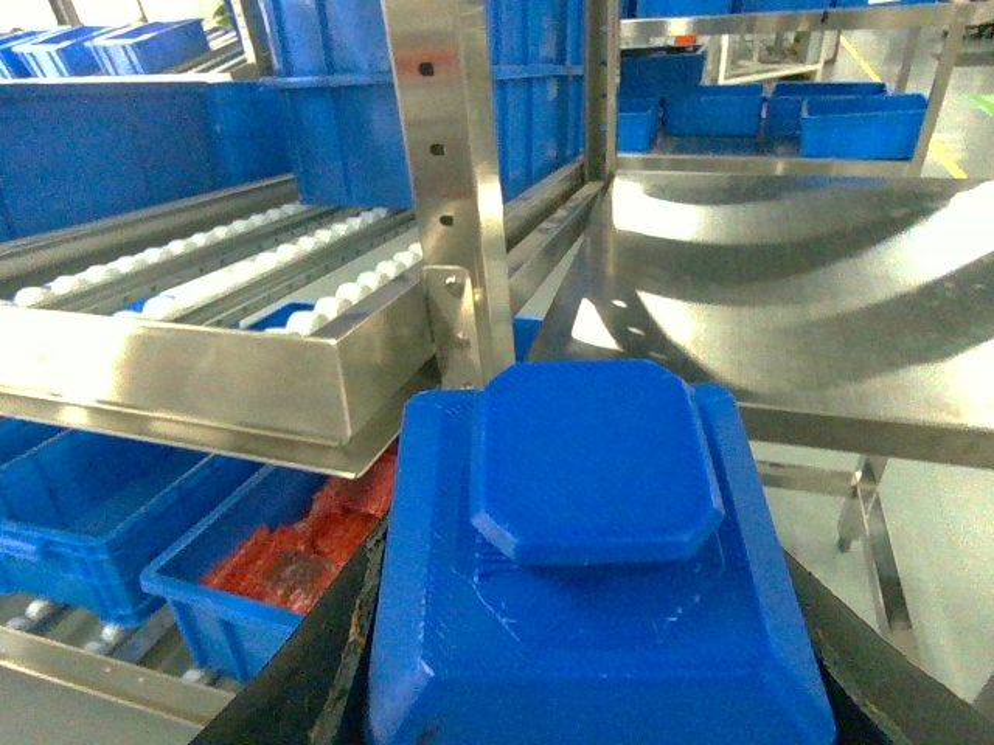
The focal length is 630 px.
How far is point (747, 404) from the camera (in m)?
0.513
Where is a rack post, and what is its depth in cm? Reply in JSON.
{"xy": [452, 187], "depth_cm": 43.8}
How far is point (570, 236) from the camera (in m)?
0.808
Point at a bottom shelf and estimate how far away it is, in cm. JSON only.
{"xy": [93, 675], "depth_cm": 85.6}
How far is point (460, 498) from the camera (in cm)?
7.3
